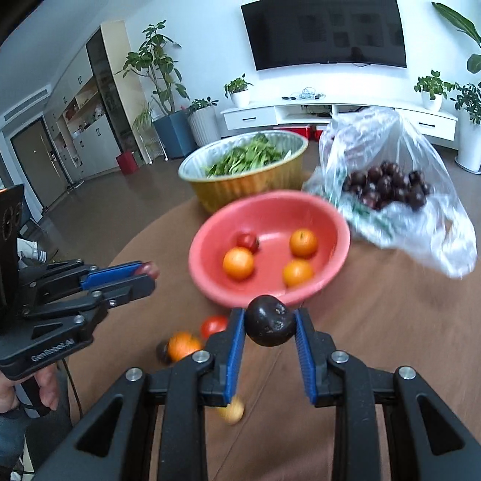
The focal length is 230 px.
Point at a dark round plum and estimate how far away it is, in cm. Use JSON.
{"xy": [270, 321], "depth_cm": 11.0}
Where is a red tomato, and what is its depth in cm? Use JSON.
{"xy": [248, 241], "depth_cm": 31.7}
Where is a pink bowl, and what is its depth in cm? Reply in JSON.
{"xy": [202, 259], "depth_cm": 26.9}
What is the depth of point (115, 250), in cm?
130.9
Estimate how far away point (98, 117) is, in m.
2.15
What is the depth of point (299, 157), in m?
0.35
